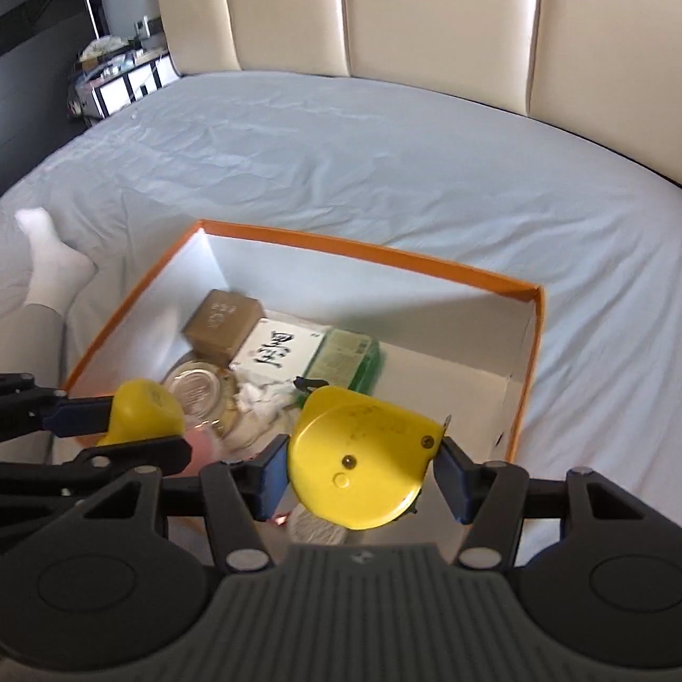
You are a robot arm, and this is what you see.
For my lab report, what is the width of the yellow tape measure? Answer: It's about 4.6cm across.
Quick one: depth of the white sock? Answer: 43.7cm from the camera.
